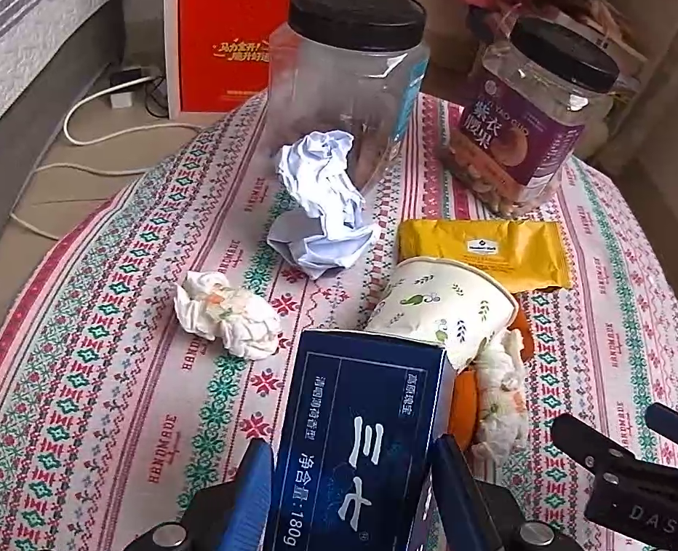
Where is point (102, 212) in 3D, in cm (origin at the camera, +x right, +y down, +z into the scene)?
(-20.0, -5.9, 34.1)

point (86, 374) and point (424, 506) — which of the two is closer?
point (424, 506)

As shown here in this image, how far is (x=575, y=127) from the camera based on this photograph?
12.08 inches

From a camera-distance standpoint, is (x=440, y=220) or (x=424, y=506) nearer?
(x=424, y=506)

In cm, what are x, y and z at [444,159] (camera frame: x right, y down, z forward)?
(10.1, -11.5, 42.1)

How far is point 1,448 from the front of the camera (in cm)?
19.9

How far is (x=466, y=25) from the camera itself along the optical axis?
1.05m

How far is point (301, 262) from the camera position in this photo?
0.29 metres

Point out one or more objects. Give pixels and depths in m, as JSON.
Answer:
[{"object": "tablecloth", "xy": [108, 383], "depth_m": 0.242}, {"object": "blue box", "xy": [356, 499], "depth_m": 0.106}]

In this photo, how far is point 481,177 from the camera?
0.39m

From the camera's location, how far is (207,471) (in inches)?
8.72

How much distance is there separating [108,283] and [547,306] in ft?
1.10

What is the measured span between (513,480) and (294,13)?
0.33 m

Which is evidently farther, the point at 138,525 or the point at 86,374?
the point at 86,374

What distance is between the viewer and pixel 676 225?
819 mm

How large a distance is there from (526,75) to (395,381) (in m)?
0.29

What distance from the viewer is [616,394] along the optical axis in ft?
0.96

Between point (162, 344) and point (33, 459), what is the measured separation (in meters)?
0.11
